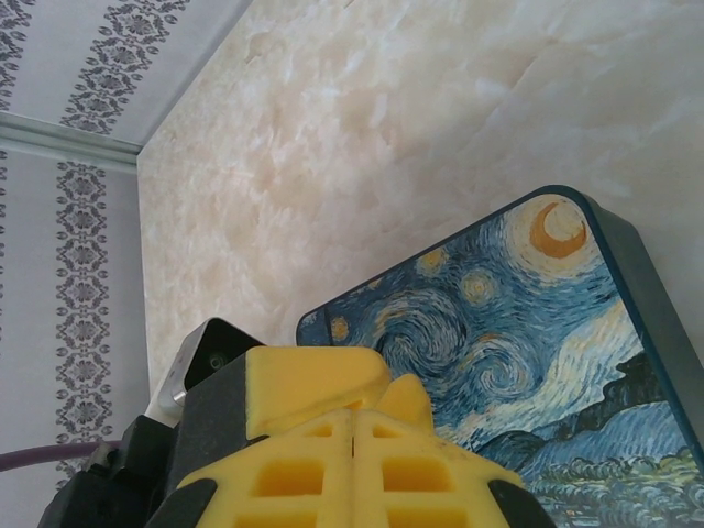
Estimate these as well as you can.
1. What's the camera depth reading for the box at (x=517, y=319)?
A: 6.4 inches B: 1.7 inches C: 3.3 inches D: 0.9 inches
A
2. Quick one: depth of the spot at (x=347, y=224)?
A: 27.9 inches B: 6.5 inches C: 13.5 inches D: 3.2 inches
C
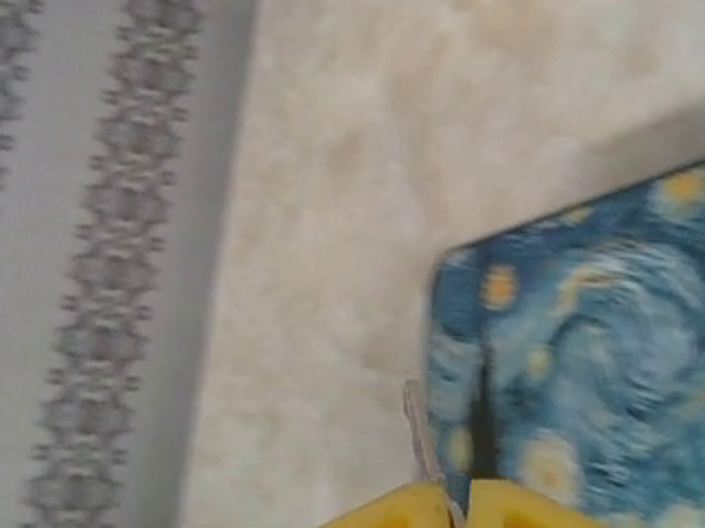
3. What's the camera depth reading for the spot at (x=70, y=31)?
A: 7.0 inches B: 11.3 inches C: 18.4 inches D: 29.7 inches
D
4. Quick one: depth of the spot at (x=404, y=326)?
A: 17.2 inches B: 32.3 inches C: 9.2 inches
A
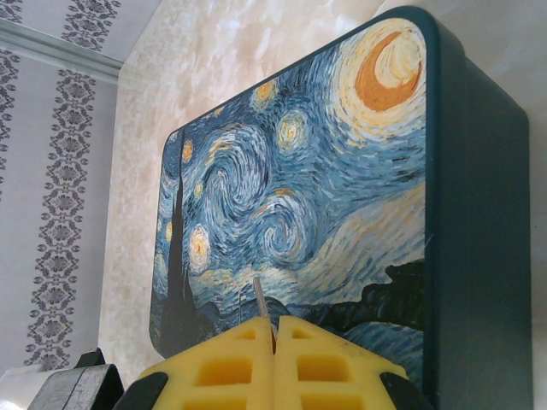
5. What's the camera depth reading for the box lid at (x=299, y=196)?
A: 4.3 inches B: 3.0 inches
A
6. Quick one: depth of the spot at (x=417, y=59)?
A: 8.1 inches B: 5.1 inches C: 3.2 inches D: 12.9 inches
C
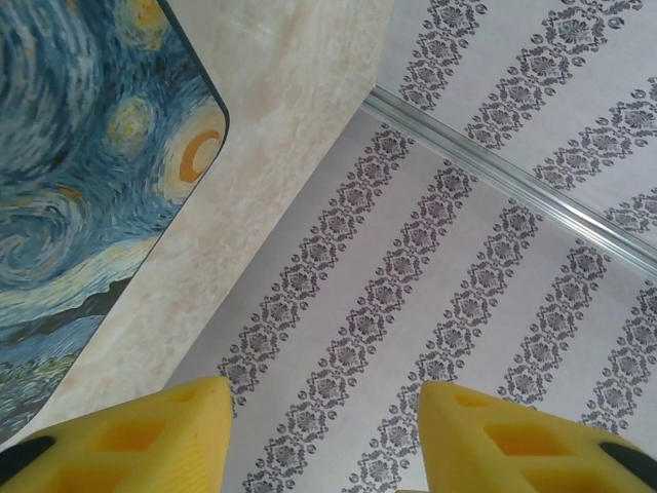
7. What's the camera depth reading for the patterned wall at (x=441, y=267)?
A: 7.3 inches B: 27.5 inches C: 14.2 inches D: 3.8 inches
B
8. Quick one: depth of the spot at (x=526, y=465)?
A: 10.9 inches B: 1.1 inches C: 5.0 inches D: 2.3 inches
D
